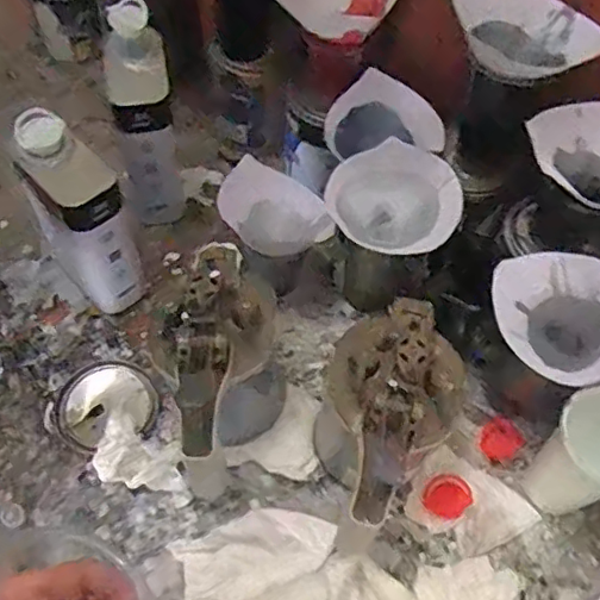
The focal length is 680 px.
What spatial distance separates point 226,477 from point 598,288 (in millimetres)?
382

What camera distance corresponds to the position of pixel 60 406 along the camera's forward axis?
2.158 feet

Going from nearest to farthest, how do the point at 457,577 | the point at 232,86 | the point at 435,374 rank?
the point at 435,374, the point at 457,577, the point at 232,86

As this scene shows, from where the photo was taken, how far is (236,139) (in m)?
0.839

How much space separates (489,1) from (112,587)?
0.529m

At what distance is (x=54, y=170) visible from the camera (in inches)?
24.99

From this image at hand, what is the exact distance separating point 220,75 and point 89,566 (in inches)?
22.68

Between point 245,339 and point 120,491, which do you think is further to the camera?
point 120,491

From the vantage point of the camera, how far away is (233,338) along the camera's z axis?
0.546 meters

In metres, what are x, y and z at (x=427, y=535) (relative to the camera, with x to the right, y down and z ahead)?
(0.117, 0.216, 0.622)

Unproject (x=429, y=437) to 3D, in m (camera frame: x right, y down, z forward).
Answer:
(0.101, 0.108, 0.531)

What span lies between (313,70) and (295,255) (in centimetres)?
19.6

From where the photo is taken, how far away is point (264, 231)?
2.426 ft

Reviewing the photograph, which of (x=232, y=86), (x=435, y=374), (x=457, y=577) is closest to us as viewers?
(x=435, y=374)

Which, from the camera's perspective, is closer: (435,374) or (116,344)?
(435,374)

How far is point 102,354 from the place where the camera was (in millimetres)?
706

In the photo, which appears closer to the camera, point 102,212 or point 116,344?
point 102,212

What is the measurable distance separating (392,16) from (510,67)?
142mm

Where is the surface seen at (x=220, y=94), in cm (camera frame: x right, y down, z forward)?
(-9.2, -24.0, 79.4)

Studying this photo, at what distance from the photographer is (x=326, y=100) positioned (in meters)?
0.725

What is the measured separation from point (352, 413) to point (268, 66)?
461 millimetres

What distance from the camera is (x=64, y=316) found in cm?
72.7

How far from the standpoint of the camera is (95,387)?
0.664 m
